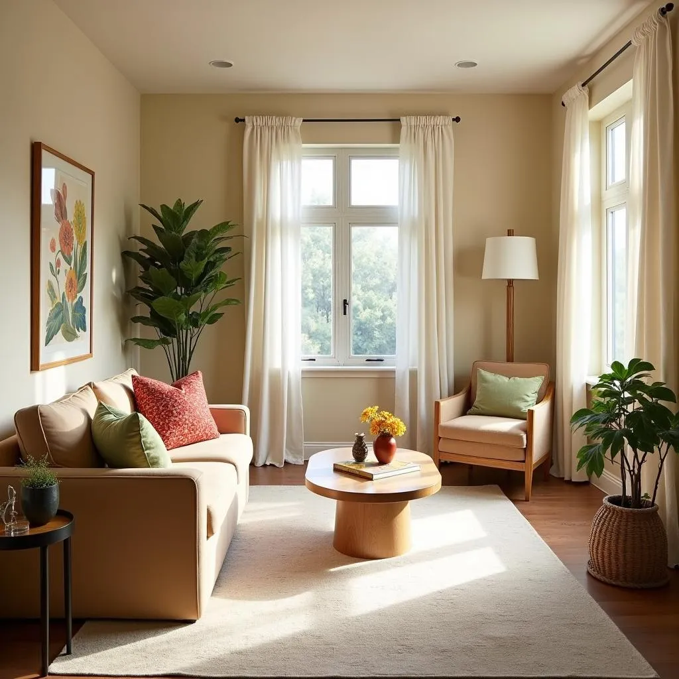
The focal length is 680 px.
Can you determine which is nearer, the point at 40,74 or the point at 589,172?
the point at 40,74

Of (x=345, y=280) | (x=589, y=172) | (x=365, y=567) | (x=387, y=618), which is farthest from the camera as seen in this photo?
(x=345, y=280)

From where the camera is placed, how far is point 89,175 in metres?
4.29

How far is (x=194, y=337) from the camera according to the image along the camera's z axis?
5.53 meters

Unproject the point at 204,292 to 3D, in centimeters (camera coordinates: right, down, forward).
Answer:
(-98, -34, 497)

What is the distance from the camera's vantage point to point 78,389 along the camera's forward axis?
3783 millimetres

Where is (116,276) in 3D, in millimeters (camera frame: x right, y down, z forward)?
(-1596, -448, 4898)

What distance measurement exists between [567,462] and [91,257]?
3542mm

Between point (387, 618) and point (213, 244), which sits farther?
point (213, 244)

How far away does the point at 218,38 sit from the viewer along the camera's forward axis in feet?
14.2

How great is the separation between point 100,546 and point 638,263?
2.95 meters

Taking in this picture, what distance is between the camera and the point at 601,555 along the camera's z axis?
10.4 feet

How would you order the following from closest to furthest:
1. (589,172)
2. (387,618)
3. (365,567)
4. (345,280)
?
(387,618) → (365,567) → (589,172) → (345,280)

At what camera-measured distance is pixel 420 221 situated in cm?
540

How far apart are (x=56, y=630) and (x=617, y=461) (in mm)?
3344

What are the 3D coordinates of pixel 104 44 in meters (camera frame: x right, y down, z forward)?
(-1.51, -1.90, 4.41)

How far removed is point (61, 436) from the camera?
2.84 m

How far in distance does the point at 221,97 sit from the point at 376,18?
1849 mm

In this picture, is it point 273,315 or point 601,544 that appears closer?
point 601,544

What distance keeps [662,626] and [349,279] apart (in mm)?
3571

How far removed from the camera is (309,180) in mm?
5668

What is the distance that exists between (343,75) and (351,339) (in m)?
2.06

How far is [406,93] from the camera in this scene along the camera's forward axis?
5.48 metres
